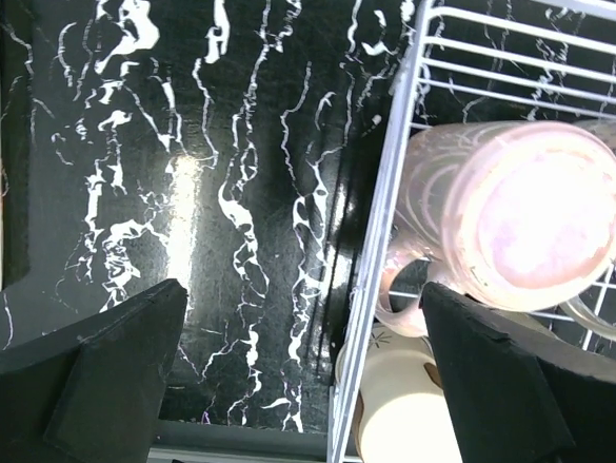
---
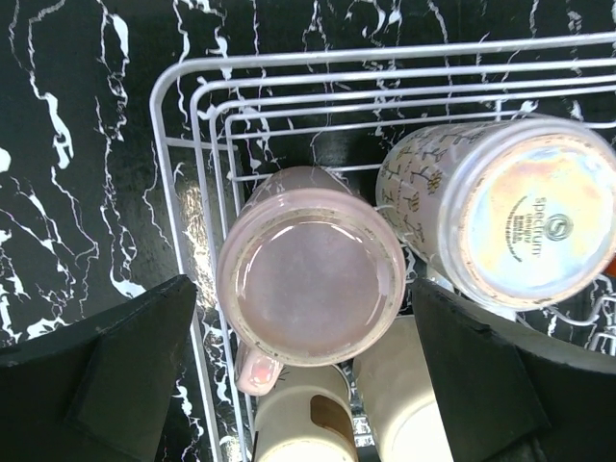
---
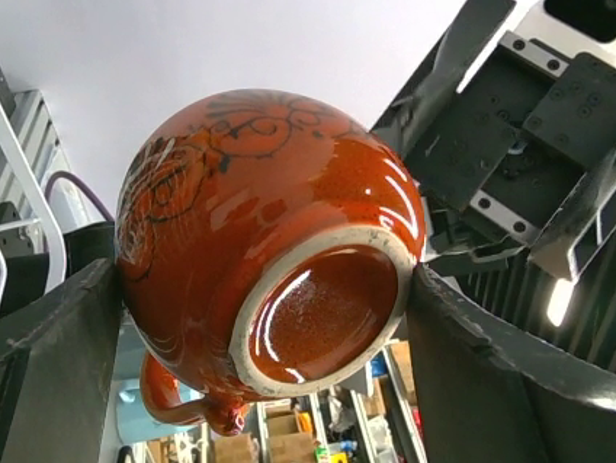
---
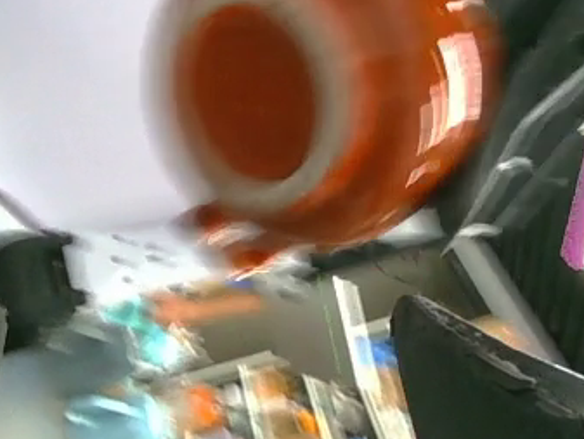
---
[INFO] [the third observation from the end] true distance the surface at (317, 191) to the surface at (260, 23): 17.6 cm
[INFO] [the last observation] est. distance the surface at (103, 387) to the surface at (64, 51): 41.4 cm
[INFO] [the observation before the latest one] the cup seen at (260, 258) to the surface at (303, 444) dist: 378.9 cm
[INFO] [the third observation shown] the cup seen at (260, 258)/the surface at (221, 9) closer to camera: the cup seen at (260, 258)
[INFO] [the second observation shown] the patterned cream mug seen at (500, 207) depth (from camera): 15.5 cm
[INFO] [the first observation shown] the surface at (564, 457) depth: 6.9 cm
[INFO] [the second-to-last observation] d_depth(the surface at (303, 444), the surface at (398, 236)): 352.6 cm
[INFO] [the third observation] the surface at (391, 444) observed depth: 393.3 cm
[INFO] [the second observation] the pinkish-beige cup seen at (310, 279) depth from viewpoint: 16.2 cm
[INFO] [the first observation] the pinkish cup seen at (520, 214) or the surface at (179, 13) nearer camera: the pinkish cup seen at (520, 214)
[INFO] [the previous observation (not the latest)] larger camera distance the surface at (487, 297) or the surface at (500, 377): the surface at (487, 297)
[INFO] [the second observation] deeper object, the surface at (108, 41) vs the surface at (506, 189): the surface at (108, 41)
